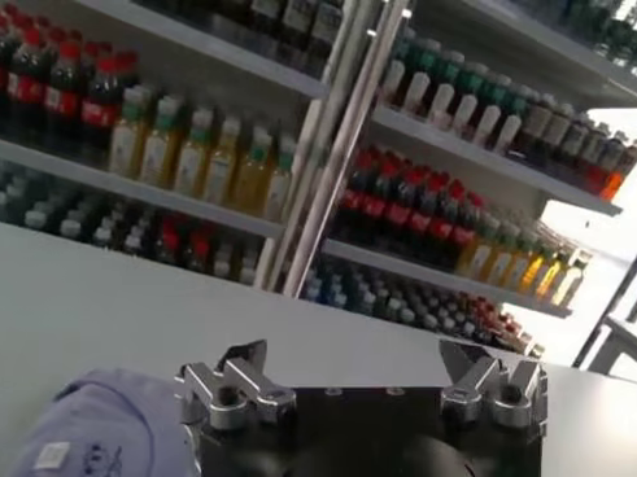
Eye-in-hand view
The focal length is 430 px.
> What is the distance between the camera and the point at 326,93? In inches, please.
Roughly 40.1 inches.
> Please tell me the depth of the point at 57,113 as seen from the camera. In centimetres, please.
I'd say 93.7 centimetres.
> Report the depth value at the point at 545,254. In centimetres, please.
Its depth is about 128.6 centimetres.
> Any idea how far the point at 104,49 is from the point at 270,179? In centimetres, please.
Estimated: 51.0 centimetres.
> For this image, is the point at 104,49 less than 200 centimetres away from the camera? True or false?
True.
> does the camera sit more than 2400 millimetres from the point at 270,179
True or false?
False.
